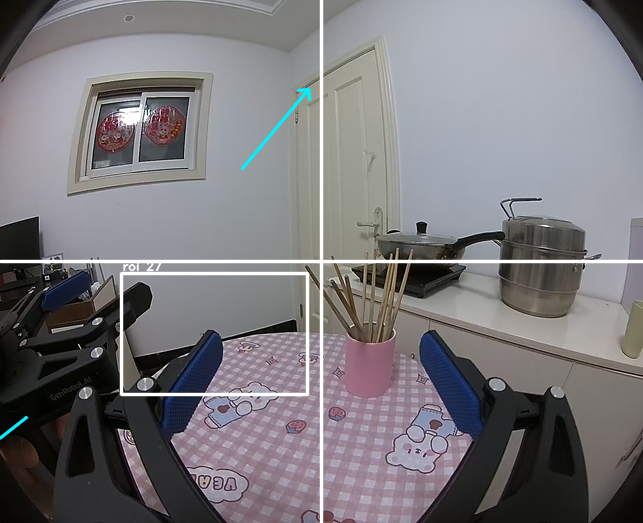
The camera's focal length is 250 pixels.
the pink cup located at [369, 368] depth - 0.4 meters
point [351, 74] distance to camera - 1.2 meters
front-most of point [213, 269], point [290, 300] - point [213, 269]
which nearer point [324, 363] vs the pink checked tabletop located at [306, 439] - the pink checked tabletop located at [306, 439]
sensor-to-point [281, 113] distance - 1.7 meters
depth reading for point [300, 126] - 1.7 meters
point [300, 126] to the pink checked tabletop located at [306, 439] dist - 1.9 meters
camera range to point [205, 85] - 1.3 meters
